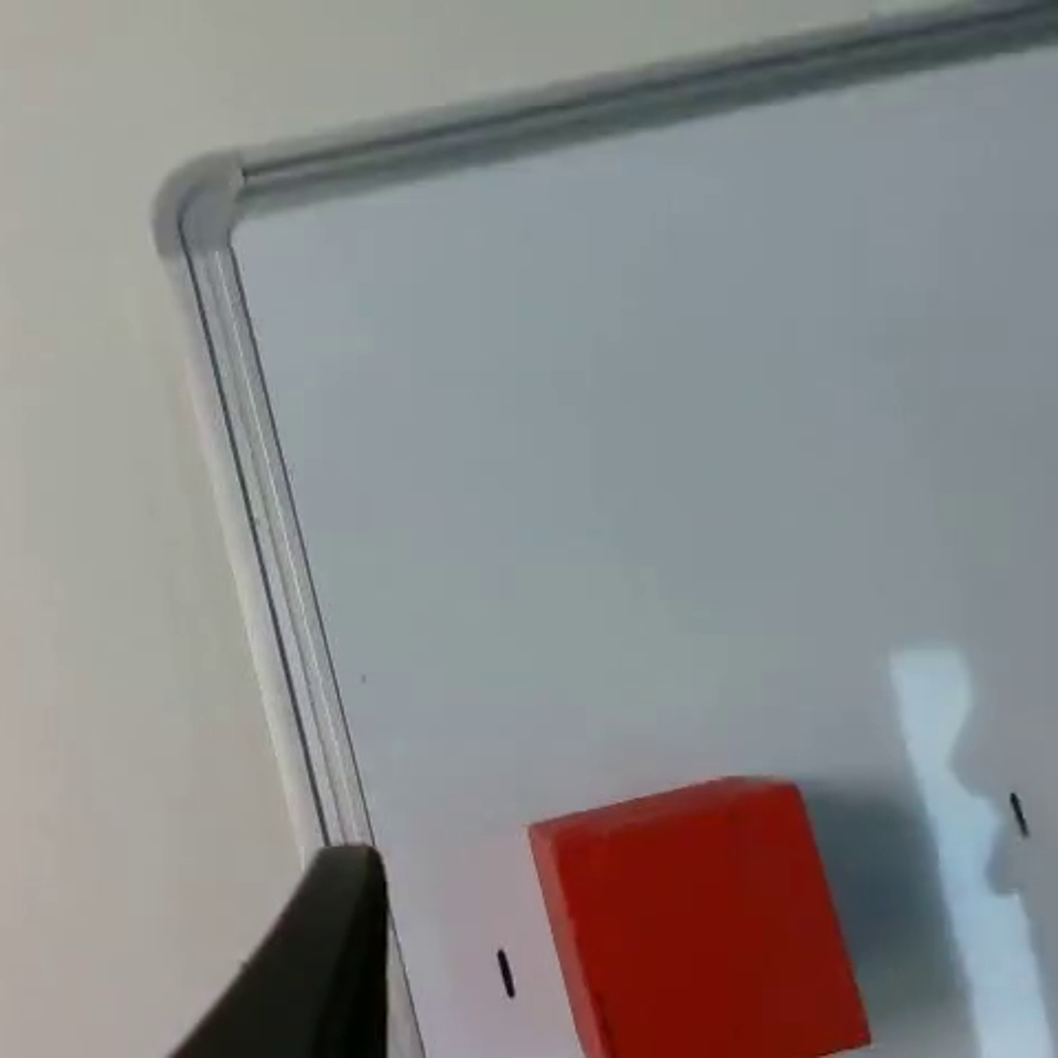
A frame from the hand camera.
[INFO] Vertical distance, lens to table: 13 in
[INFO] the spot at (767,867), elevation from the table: 2 in
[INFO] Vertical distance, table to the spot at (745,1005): 2 in
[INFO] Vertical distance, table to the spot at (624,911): 2 in
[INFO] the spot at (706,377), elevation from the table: 0 in
